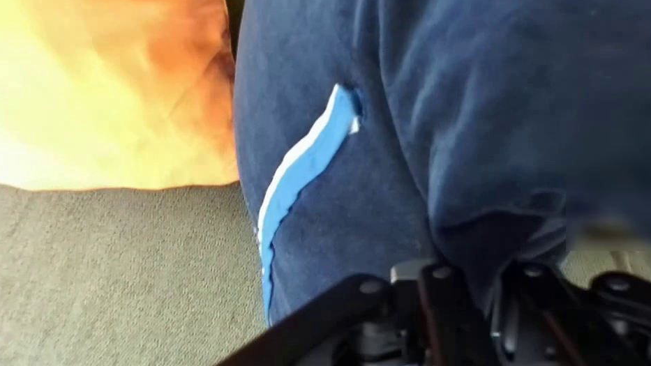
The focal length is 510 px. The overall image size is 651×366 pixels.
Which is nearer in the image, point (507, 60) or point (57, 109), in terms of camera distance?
point (507, 60)

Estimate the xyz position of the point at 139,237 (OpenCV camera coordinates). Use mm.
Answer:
(-201, 60, 578)

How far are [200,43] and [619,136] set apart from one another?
0.357m

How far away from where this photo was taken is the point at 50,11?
0.358m

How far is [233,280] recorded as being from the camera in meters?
0.584

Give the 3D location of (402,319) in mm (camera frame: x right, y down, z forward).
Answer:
(18, 32, 119)

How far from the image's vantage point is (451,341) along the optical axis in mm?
92

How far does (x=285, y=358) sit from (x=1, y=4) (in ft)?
1.188

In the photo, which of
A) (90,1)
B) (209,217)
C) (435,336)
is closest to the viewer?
(435,336)

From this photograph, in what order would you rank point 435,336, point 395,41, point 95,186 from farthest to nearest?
1. point 95,186
2. point 395,41
3. point 435,336

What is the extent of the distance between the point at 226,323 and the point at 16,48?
12.71 inches

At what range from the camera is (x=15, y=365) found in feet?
1.687

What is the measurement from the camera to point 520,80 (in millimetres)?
109

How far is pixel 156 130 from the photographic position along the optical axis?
427mm

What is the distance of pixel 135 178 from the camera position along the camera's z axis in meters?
0.461

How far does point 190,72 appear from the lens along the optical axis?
411 mm

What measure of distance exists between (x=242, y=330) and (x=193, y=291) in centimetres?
6.8

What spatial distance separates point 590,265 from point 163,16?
1.987 feet

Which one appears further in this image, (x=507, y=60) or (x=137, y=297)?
(x=137, y=297)

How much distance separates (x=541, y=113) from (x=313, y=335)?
0.067 meters

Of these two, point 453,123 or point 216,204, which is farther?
point 216,204

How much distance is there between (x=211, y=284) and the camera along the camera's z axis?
1.887ft

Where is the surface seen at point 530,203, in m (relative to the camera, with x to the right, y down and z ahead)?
(0.045, 0.005, 0.109)
